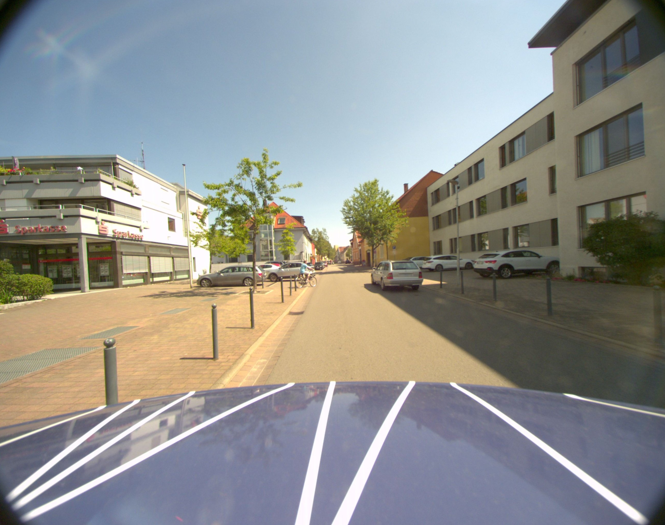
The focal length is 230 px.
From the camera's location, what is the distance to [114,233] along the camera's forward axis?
615 inches

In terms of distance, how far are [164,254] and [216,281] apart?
9.26 meters

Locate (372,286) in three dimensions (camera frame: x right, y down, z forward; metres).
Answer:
(2.28, 1.41, 13.54)

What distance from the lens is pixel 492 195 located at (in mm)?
19920

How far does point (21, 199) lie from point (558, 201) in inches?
1237

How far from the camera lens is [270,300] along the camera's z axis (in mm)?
10591

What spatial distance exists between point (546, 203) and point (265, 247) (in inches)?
1405

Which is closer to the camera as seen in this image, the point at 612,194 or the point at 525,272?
the point at 612,194

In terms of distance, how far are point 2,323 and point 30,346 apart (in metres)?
4.95

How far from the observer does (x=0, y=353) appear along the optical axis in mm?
4752

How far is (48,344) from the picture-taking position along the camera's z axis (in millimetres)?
5224

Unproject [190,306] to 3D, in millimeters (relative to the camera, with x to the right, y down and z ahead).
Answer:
(-5878, 1818, 9713)

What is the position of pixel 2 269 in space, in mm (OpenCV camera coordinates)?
(-13398, 279, 9538)

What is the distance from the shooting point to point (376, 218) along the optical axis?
27.2 metres

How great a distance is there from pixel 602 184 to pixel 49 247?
30.8 metres

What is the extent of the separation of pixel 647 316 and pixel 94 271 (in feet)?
98.7

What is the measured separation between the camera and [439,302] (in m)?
8.46

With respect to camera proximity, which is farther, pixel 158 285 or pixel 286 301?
pixel 158 285

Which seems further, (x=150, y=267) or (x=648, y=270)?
(x=150, y=267)

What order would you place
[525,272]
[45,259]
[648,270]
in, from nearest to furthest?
[648,270], [525,272], [45,259]

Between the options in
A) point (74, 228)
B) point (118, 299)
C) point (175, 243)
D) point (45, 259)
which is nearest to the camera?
point (118, 299)

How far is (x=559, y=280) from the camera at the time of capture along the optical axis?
10.7m

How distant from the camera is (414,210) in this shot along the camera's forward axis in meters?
32.5
